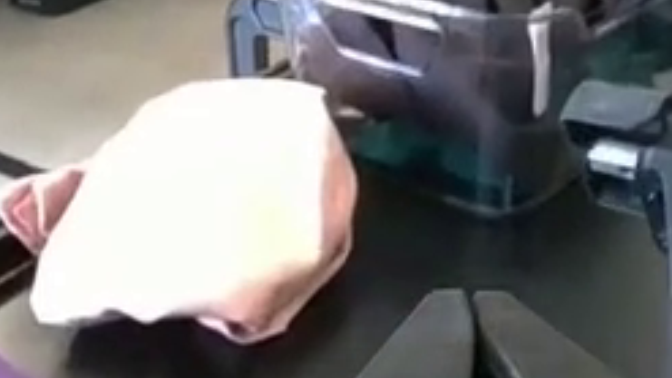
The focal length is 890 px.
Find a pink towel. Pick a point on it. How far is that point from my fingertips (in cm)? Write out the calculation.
Where the fingertips would meet: at (477, 336), depth ≈ 11.0 cm
Pink towel: at (199, 202), depth ≈ 35.7 cm
Forward = object depth − fingertip depth = 35.7 − 11.0 = 24.7 cm
Right of the fingertips ≈ -8.9 cm
Down from the fingertips ≈ -1.1 cm
Total distance = √(forward² + right² + down²) = √(24.7² + (-8.9)² + (-1.1)²) = 26.3 cm
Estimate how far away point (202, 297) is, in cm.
33.3
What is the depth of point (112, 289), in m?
0.341
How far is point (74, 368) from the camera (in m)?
0.343
